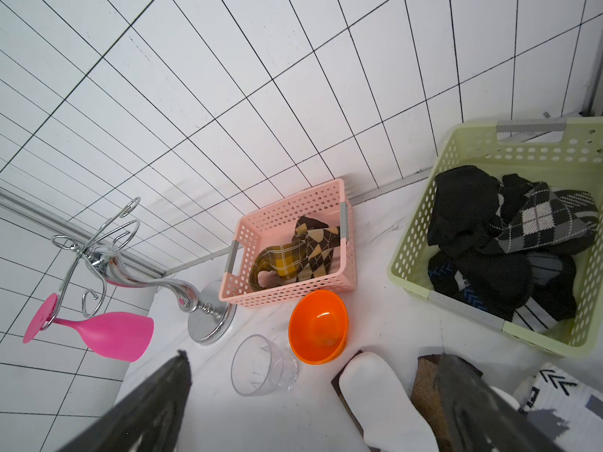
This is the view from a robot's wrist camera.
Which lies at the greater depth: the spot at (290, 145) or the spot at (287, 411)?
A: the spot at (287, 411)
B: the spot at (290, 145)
B: the spot at (290, 145)
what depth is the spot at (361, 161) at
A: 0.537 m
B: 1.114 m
A: 0.537 m
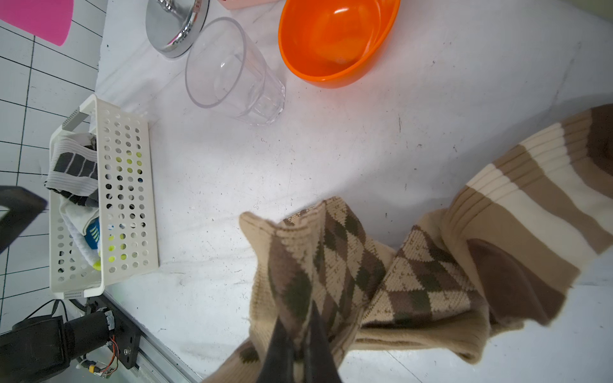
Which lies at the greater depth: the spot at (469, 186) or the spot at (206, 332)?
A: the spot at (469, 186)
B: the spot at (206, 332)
B: the spot at (206, 332)
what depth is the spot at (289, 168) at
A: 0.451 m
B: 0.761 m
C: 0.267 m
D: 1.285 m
C: 0.267 m
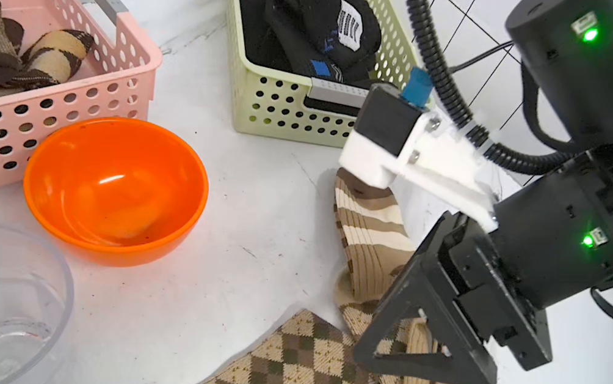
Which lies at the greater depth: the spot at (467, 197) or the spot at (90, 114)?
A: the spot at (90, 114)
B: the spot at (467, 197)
A: the spot at (90, 114)
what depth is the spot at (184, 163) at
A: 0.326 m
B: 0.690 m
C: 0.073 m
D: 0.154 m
A: 0.326 m
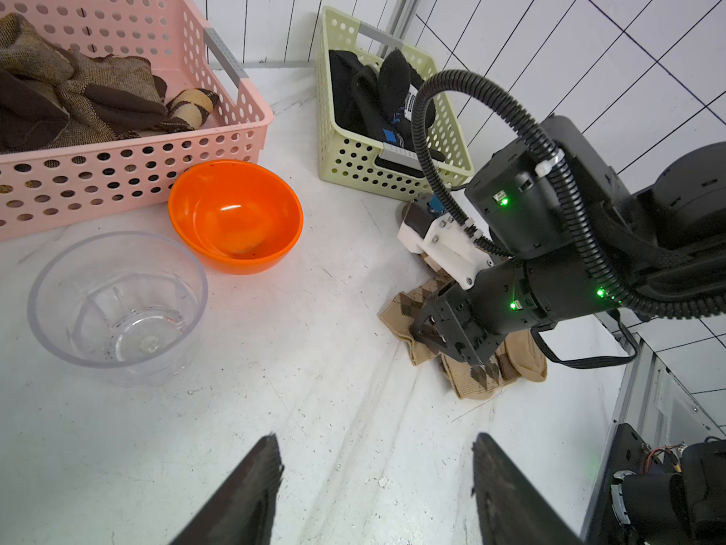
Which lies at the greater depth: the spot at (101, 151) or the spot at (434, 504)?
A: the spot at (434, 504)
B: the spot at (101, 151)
A: the spot at (434, 504)
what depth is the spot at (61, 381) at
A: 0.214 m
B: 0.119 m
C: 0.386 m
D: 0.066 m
A: 0.214 m
